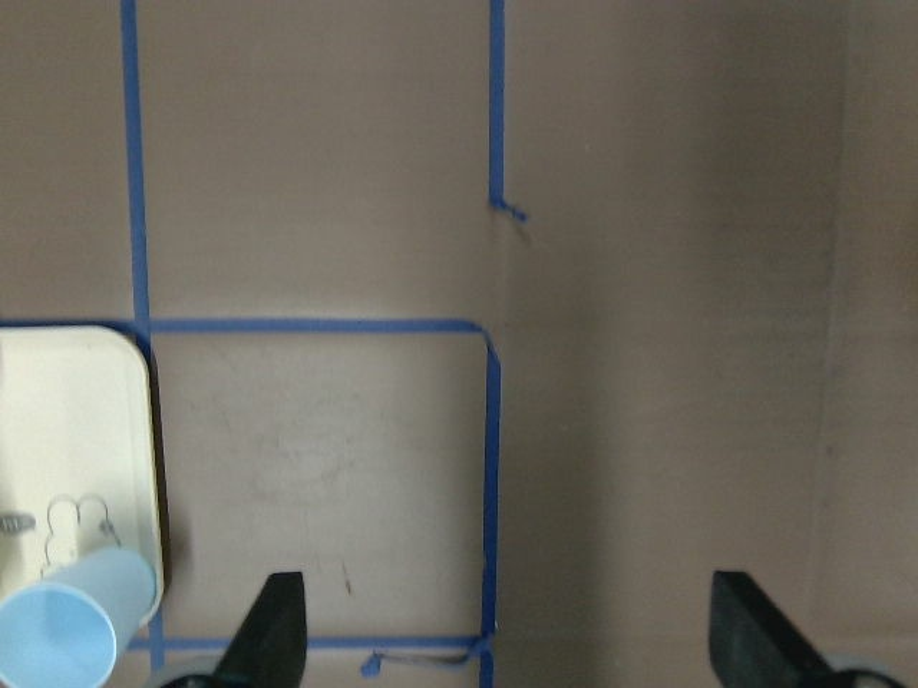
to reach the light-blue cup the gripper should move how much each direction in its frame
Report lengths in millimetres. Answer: About 265 mm to the left, 148 mm down and 244 mm forward.
